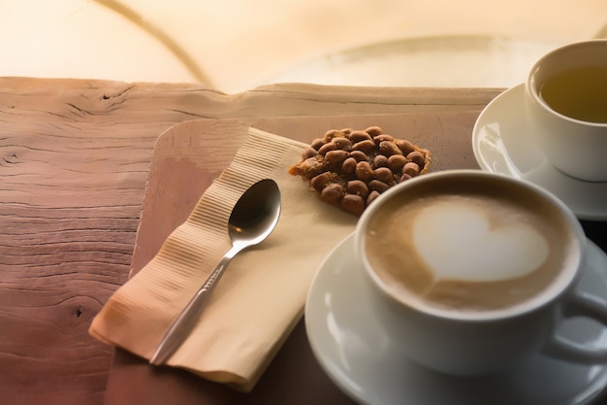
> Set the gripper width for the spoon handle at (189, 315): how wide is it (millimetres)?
Just about 8 mm.
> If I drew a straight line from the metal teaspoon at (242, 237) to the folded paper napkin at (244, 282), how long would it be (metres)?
Estimated: 0.032 m.
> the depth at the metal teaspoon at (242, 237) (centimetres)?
Roughly 49.9 cm from the viewpoint.
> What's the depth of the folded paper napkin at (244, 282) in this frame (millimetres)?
Looks like 475 mm.
